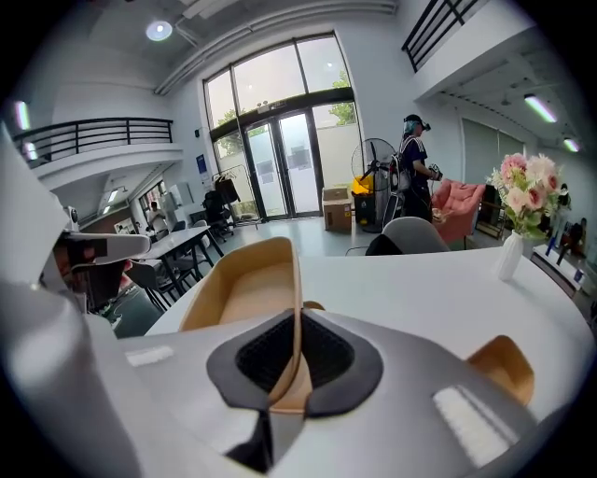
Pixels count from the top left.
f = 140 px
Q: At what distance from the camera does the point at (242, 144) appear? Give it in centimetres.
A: ~282.6 cm
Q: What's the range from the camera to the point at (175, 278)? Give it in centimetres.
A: ~89.0 cm
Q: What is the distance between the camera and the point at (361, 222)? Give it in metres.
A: ~2.594 m
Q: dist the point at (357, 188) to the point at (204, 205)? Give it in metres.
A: ~3.549 m
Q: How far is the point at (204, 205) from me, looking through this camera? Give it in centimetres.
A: ~313.6 cm
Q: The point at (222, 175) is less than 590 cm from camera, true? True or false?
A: true
